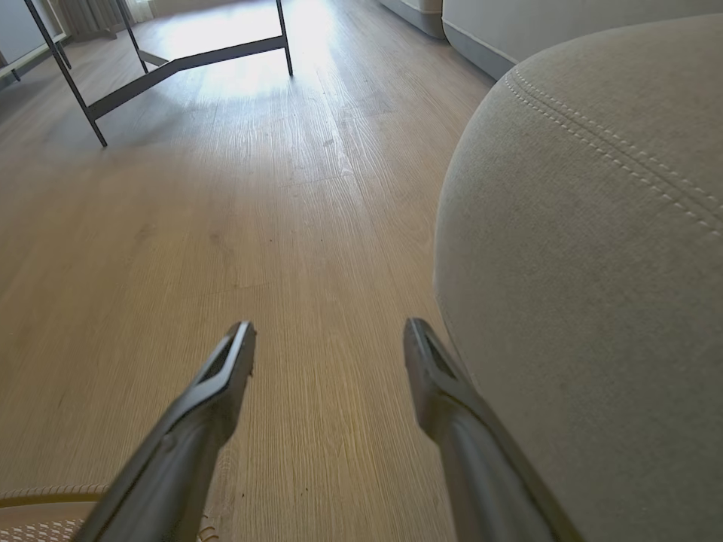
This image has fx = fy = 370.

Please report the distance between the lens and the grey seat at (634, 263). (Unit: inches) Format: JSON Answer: {"answer_in": 6.3}
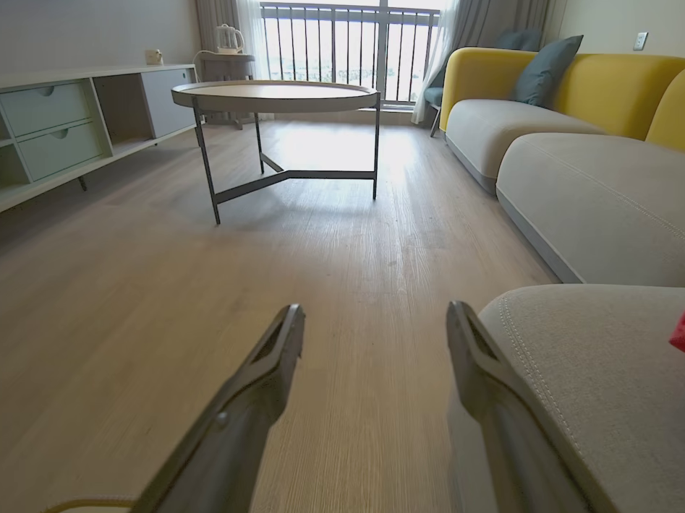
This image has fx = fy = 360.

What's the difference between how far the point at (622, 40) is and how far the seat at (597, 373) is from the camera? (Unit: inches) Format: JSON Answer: {"answer_in": 61.5}
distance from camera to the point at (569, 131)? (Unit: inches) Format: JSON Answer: {"answer_in": 56.1}
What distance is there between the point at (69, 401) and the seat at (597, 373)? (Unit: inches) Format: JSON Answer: {"answer_in": 35.6}
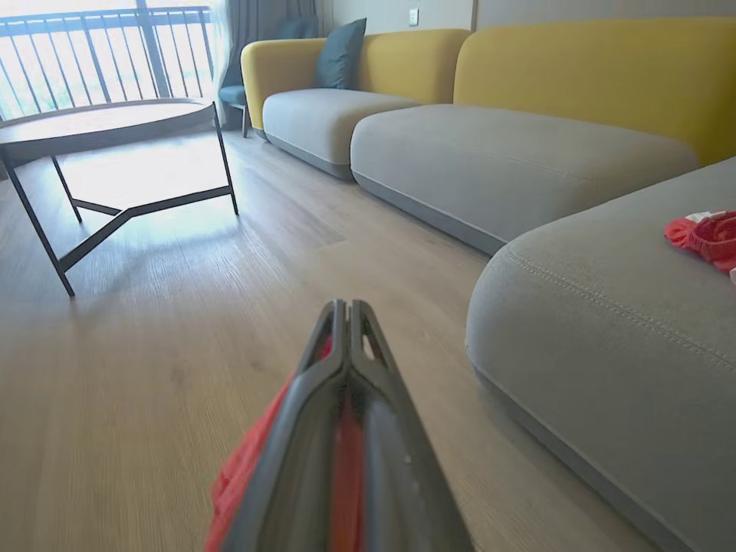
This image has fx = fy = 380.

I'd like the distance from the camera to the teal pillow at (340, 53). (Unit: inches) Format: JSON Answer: {"answer_in": 90.8}
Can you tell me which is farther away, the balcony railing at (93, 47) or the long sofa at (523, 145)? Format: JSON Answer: {"answer": "balcony railing"}
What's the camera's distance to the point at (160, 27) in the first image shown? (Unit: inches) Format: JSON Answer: {"answer_in": 92.1}
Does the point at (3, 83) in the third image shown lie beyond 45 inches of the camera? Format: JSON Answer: {"answer": true}
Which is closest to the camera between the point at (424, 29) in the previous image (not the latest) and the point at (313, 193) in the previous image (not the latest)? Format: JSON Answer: {"answer": "point at (313, 193) in the previous image (not the latest)"}
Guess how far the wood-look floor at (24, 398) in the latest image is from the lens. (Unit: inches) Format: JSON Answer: {"answer_in": 31.6}
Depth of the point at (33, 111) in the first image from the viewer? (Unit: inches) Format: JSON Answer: {"answer_in": 56.0}
